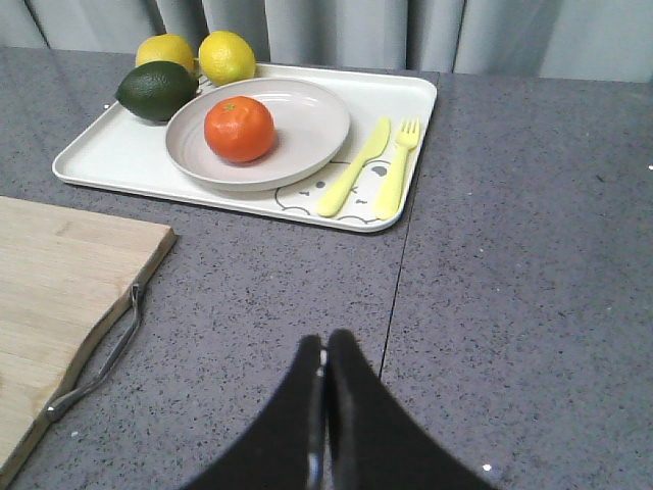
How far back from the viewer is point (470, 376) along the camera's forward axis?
349 mm

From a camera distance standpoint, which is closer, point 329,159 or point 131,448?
point 131,448

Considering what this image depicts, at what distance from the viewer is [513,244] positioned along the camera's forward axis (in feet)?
1.419

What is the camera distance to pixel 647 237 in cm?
42.9

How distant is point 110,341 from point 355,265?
0.201 m

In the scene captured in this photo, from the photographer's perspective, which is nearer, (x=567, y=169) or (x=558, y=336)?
(x=558, y=336)

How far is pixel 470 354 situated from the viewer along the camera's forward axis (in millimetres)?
361

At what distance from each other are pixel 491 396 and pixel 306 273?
6.69 inches

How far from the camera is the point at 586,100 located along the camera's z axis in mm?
580

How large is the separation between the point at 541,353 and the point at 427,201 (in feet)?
0.570

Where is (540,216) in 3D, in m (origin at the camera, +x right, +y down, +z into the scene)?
(0.194, -0.014, 0.453)

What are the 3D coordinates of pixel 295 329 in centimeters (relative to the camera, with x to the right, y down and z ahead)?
(-2.2, 7.3, 38.4)

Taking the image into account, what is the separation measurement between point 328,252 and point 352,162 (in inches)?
4.76

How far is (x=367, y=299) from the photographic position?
39.9 centimetres

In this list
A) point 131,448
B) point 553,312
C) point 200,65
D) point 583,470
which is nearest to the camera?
point 583,470

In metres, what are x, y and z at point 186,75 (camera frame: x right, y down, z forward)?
(-0.158, -0.181, 0.580)

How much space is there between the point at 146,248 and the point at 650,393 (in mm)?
391

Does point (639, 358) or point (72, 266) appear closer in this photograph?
point (639, 358)

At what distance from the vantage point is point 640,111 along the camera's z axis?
0.559 m

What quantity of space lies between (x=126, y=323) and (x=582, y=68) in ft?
1.964

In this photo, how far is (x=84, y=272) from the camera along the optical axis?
419 mm

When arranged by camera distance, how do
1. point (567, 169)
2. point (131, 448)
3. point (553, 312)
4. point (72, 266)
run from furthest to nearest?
1. point (567, 169)
2. point (72, 266)
3. point (553, 312)
4. point (131, 448)

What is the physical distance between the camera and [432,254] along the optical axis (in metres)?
0.429
